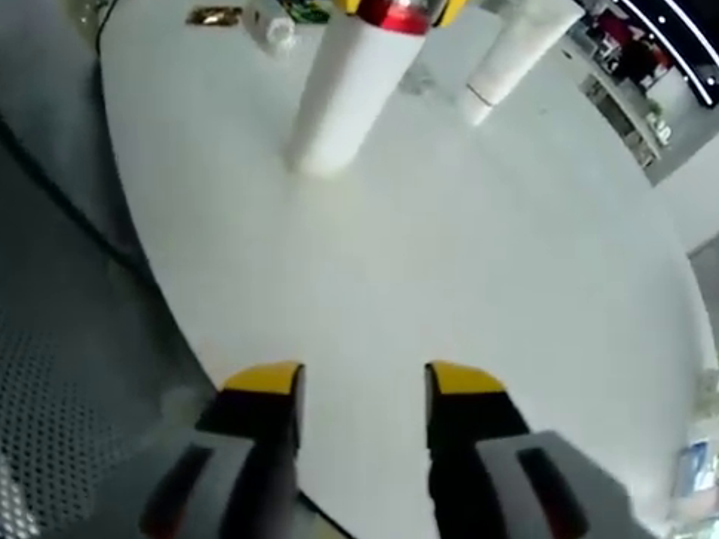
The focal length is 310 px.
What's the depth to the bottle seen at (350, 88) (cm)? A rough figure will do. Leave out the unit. 13
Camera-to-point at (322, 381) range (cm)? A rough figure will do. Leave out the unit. 16
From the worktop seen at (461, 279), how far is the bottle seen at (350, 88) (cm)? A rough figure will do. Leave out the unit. 15
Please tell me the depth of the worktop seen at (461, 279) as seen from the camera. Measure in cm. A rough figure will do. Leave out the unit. 22
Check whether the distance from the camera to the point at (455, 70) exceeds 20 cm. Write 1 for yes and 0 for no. 1
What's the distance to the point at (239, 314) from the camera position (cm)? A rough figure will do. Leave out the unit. 15
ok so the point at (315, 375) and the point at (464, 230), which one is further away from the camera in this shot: point at (464, 230)
